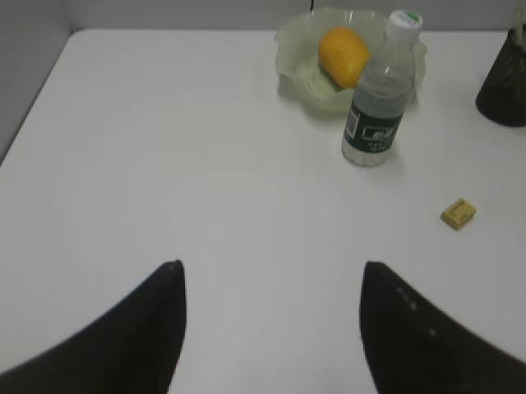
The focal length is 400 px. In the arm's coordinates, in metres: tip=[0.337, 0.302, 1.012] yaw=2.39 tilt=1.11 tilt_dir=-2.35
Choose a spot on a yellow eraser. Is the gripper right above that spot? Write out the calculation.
Yellow eraser: at (457, 215)
Going straight down, the gripper lands: below the image
Gap right in the image ≈ 0.214 m
Gap up in the image ≈ 0.213 m
Image right, in the arm's axes = (cos(yaw), sin(yaw)) = (cos(2.39), sin(2.39)) = (-0.731, 0.683)
Image up, in the arm's axes = (-sin(yaw), cos(yaw)) = (-0.683, -0.731)
Move = gap right × image right + gap up × image up = 0.214 × (-0.731, 0.683) + 0.213 × (-0.683, -0.731) = (-0.302, -0.010) m
Goal = tip + move = (0.337, 0.302) + (-0.302, -0.010) = (0.035, 0.292) m
Length of the move = √((-0.302)² + (-0.010)²) = 0.302 m
Lined up (within 0.02 m)? 0.302 ≥ 0.02, so no
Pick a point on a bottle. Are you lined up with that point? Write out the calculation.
Bottle: at (386, 82)
Going straight down, the gripper lands: below the image
Gap right in the image ≈ 0.126 m
Gap up in the image ≈ 0.296 m
Image right, in the arm's axes = (cos(yaw), sin(yaw)) = (cos(2.39), sin(2.39)) = (-0.731, 0.683)
Image up, in the arm's axes = (-sin(yaw), cos(yaw)) = (-0.683, -0.731)
Move = gap right × image right + gap up × image up = 0.126 × (-0.731, 0.683) + 0.296 × (-0.683, -0.731) = (-0.294, -0.130) m
Goal = tip + move = (0.337, 0.302) + (-0.294, -0.130) = (0.043, 0.172) m
Length of the move = √((-0.294)² + (-0.130)²) = 0.321 m
Lined up (within 0.02 m)? 0.321 ≥ 0.02, so no
